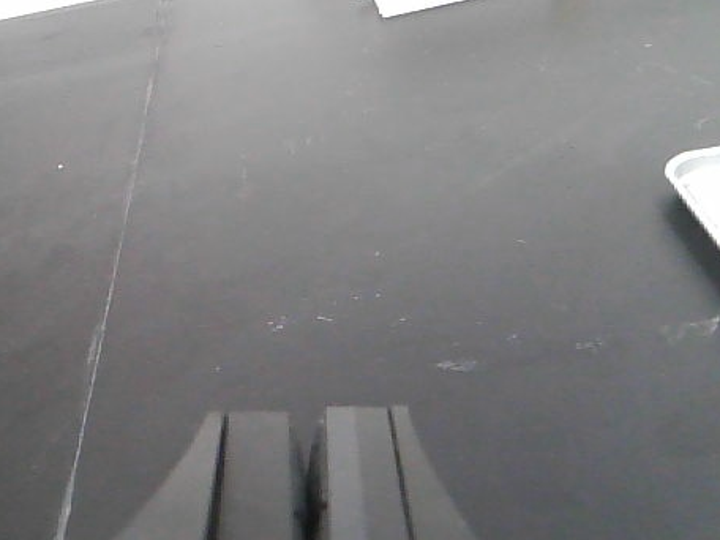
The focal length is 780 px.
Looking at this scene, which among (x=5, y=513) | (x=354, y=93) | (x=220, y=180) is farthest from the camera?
(x=354, y=93)

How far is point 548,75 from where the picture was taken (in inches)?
18.83

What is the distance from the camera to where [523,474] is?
0.852 ft

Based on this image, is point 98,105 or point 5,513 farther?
point 98,105

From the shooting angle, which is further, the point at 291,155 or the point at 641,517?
the point at 291,155

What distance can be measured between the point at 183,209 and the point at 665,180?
242mm

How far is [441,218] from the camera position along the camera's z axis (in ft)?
1.24

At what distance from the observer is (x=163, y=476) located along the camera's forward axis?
0.911ft

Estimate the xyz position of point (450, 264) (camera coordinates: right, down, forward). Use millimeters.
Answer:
(40, -2, 349)

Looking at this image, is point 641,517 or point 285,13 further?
point 285,13

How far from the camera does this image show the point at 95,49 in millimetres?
643

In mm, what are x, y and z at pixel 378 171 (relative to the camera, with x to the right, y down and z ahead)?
(10, -53, 422)

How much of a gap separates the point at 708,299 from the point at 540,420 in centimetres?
8.9

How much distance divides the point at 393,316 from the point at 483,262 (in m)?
0.05

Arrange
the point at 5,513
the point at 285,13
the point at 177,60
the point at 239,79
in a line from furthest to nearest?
the point at 285,13, the point at 177,60, the point at 239,79, the point at 5,513

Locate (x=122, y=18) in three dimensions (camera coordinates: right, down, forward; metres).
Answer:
(-0.216, -0.229, 0.697)

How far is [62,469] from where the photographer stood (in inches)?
11.29

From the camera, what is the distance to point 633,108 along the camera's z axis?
1.417ft

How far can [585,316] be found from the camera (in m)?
0.31

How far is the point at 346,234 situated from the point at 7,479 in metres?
0.18

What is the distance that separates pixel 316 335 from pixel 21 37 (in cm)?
53.6

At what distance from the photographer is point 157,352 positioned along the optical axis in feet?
1.09

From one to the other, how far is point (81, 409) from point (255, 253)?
0.368ft
